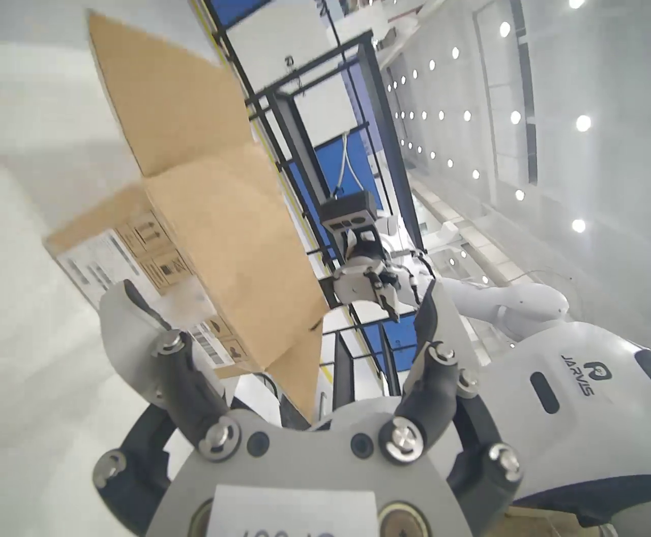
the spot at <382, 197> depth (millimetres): 3169
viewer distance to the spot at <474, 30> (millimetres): 3566
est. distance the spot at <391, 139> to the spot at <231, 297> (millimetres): 849
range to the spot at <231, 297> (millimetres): 261
